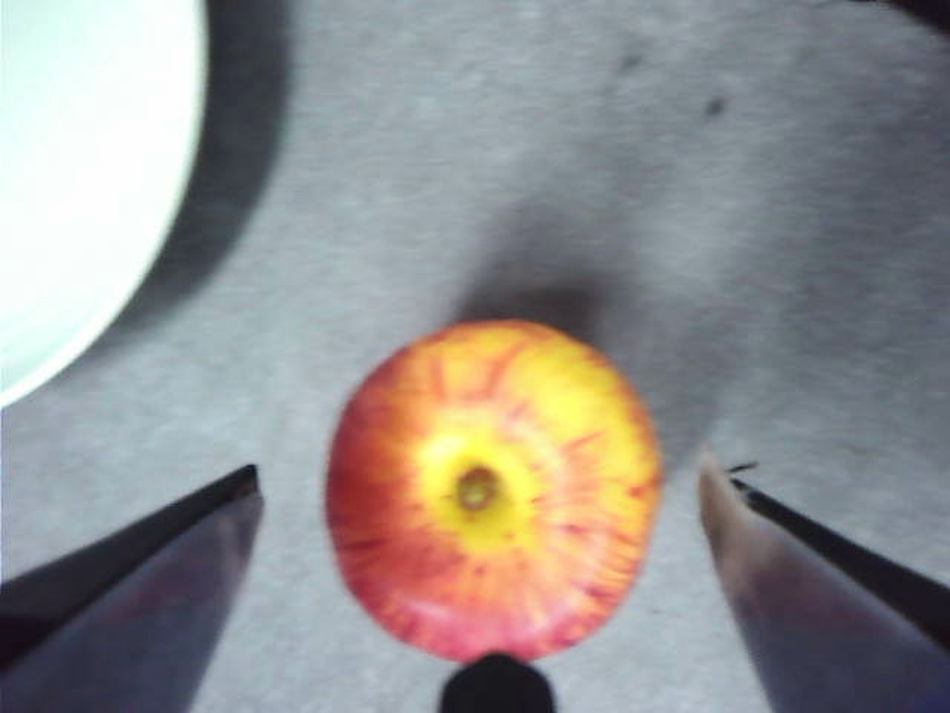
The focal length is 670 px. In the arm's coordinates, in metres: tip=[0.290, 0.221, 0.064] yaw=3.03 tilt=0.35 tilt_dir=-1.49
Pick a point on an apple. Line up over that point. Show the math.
Apple: at (493, 482)
Where the gripper would land: (486, 483)
Gap right in the picture ≈ 0.002 m
Gap up in the picture ≈ 0.001 m
Picture right, in the arm's axes = (cos(yaw), sin(yaw)) = (cos(3.03), sin(3.03)) = (-0.994, 0.111)
Picture up, in the arm's axes = (-sin(yaw), cos(yaw)) = (-0.111, -0.994)
Move = gap right × picture right + gap up × picture up = 0.002 × (-0.994, 0.111) + 0.001 × (-0.111, -0.994) = (-0.002, -0.001) m
New position = tip + move = (0.290, 0.221) + (-0.002, -0.001) = (0.288, 0.220) m
Distance to move = √((-0.002)² + (-0.001)²) = 0.002 m
Lined up before the move (within 0.02 m)? 0.002 < 0.02, so yes
